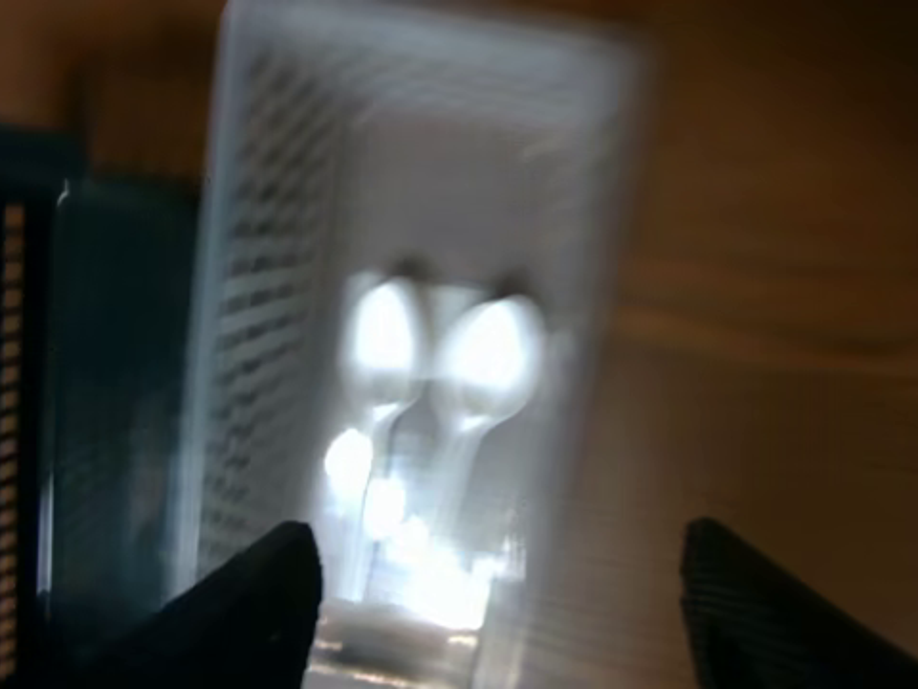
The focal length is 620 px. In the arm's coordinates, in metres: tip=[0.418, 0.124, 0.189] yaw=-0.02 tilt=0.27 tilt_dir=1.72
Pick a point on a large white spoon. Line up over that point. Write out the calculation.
Large white spoon: at (488, 362)
Where the gripper would land: (511, 351)
Gap right in the picture ≈ -0.011 m
Gap up in the picture ≈ -0.005 m
Picture right, in the arm's axes = (cos(yaw), sin(yaw)) = (cos(-0.02), sin(-0.02)) = (1.000, -0.020)
Picture up, in the arm's axes = (-sin(yaw), cos(yaw)) = (0.020, 1.000)
Move = gap right × picture right + gap up × picture up = -0.011 × (1.000, -0.020) + (-0.005) × (0.020, 1.000) = (-0.011, -0.005) m
Goal = tip + move = (0.418, 0.124) + (-0.011, -0.005) = (0.407, 0.119) m
Distance to move = √((-0.011)² + (-0.005)²) = 0.012 m
Already lined up (within 0.02 m)? 0.012 < 0.02, so yes
